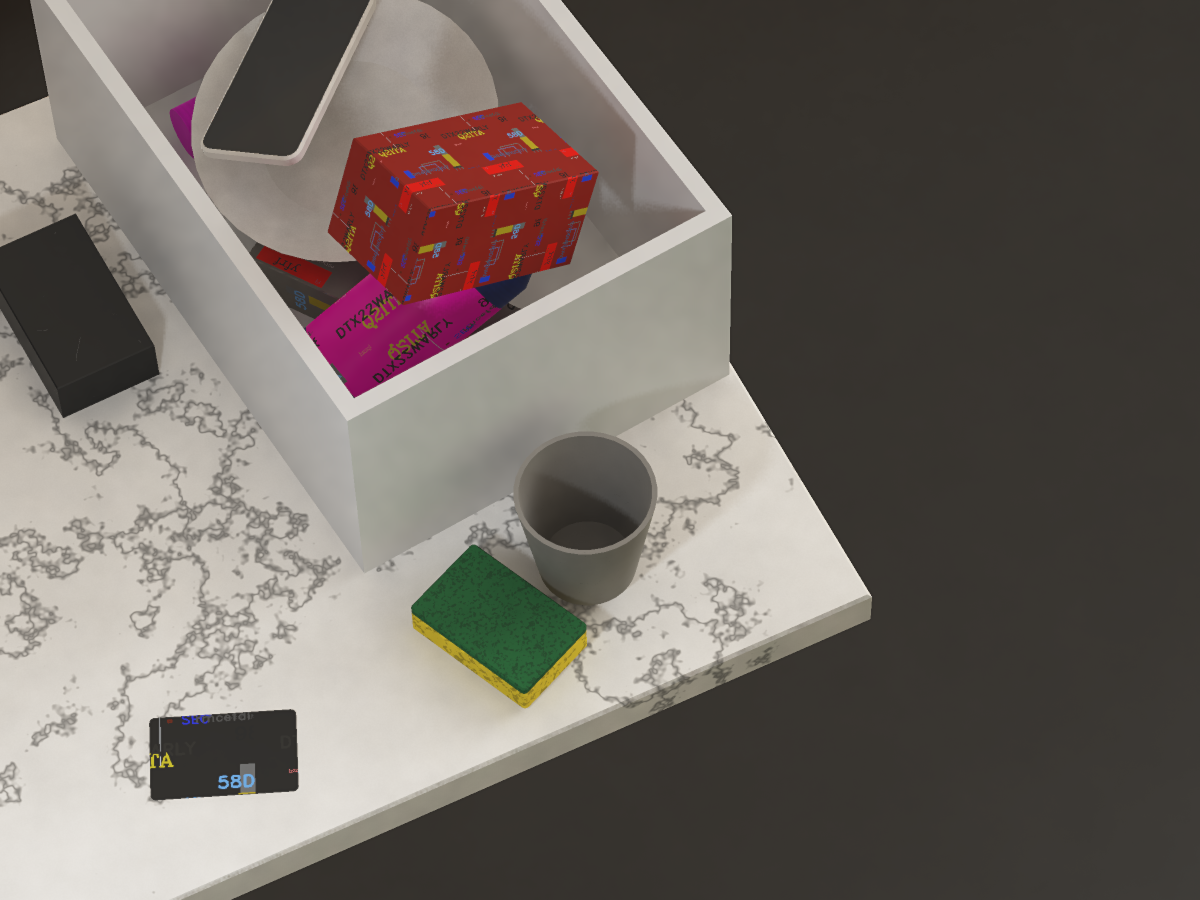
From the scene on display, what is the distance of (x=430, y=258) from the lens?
2.65 m

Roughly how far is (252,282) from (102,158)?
0.22m

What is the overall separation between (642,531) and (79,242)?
1.381 ft

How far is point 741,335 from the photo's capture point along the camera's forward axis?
12.797 feet

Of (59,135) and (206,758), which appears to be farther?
(59,135)

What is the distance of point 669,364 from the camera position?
2.78 m

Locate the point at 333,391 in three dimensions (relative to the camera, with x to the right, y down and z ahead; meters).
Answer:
(-0.151, -0.033, 2.632)

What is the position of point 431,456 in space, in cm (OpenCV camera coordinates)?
(-9.8, 0.4, 270.5)

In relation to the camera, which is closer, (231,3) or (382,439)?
(382,439)

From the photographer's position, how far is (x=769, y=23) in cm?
407.3

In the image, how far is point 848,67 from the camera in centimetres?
404.7

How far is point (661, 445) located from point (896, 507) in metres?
1.02

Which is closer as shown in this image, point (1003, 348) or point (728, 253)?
point (728, 253)

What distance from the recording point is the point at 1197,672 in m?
3.72

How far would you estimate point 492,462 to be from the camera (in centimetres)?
275.2

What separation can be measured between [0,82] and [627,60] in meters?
0.55

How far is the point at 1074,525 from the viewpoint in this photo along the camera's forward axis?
379.7 centimetres

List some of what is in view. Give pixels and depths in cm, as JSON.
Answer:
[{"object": "cup", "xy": [586, 513], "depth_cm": 277.2}, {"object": "box", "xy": [72, 317], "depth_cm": 282.5}]
